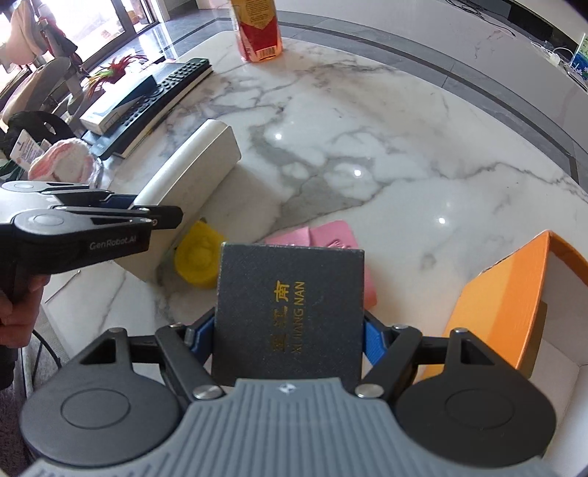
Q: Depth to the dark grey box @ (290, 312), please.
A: approximately 4.5 in
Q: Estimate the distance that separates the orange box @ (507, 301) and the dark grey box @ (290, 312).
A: approximately 4.9 in
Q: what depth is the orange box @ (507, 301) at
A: approximately 4.8 in
